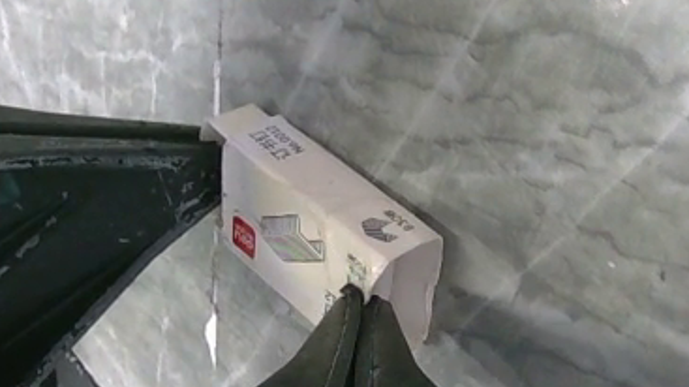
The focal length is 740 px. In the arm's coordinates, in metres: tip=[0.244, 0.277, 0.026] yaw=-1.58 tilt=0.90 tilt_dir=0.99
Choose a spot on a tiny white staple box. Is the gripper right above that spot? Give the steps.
Tiny white staple box: pixel (308, 222)
Where the gripper would land: (414, 291)
Error right in the image ≈ -0.014 m
Error up in the image ≈ 0.017 m
Image right, in the arm's axes = (cos(yaw), sin(yaw)) = (cos(-1.58), sin(-1.58)) = (-0.009, -1.000)
Image up, in the arm's axes = (-sin(yaw), cos(yaw)) = (1.000, -0.009)
Move = error right * image right + error up * image up = -0.014 * (-0.009, -1.000) + 0.017 * (1.000, -0.009) = (0.017, 0.014) m
Target = tip + move = (0.244, 0.277) + (0.017, 0.014) = (0.261, 0.291) m
Distance to move = sqrt(0.017^2 + 0.014^2) = 0.022 m
Lined up (within 0.02 m)? 0.022 >= 0.02, so no
